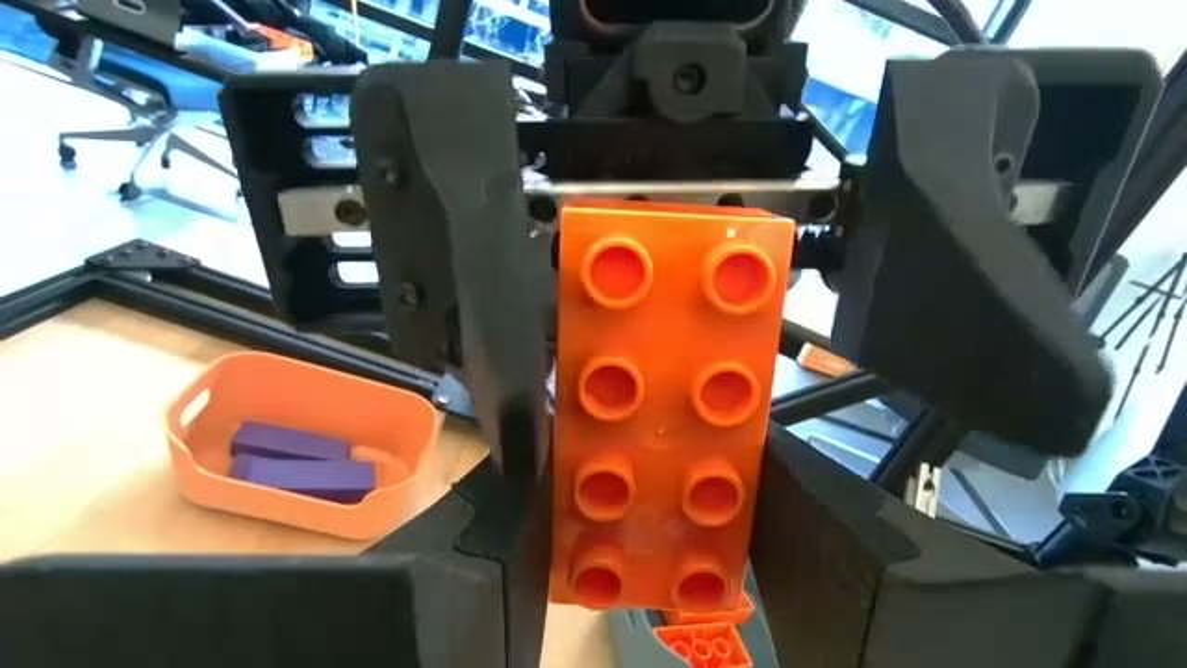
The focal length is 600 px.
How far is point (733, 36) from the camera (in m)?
0.14
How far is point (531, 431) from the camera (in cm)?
8.1
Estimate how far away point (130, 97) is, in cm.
243.7
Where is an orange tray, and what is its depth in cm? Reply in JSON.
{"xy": [308, 446], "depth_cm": 43.2}
